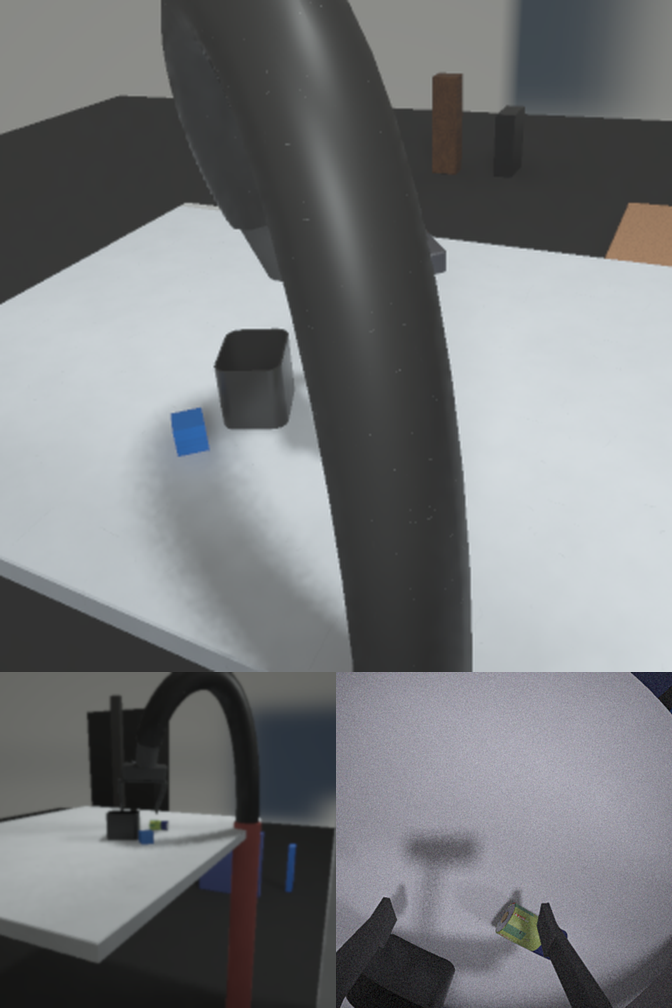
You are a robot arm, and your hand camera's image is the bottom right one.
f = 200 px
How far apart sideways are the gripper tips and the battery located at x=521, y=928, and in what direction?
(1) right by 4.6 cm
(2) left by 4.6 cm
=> 1
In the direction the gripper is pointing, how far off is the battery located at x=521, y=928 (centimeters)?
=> 1.1 cm
